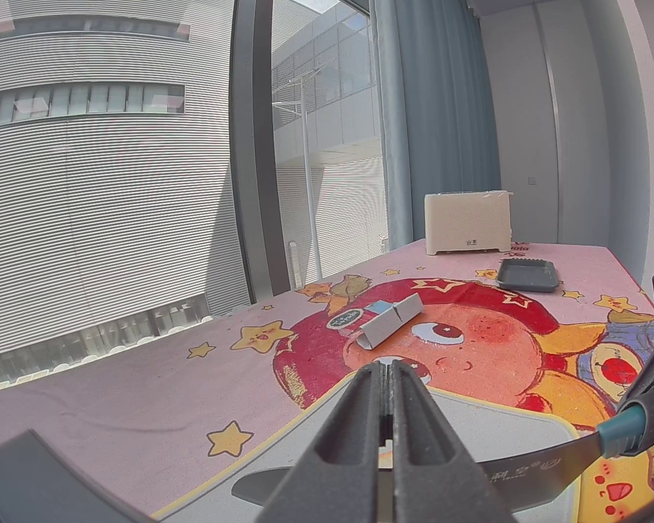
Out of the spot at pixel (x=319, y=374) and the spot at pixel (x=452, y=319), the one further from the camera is the spot at pixel (x=452, y=319).
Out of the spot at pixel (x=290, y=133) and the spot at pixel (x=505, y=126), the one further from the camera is the spot at pixel (x=505, y=126).
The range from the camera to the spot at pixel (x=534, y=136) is 179 cm.
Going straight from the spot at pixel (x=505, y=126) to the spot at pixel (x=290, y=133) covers 236 cm.
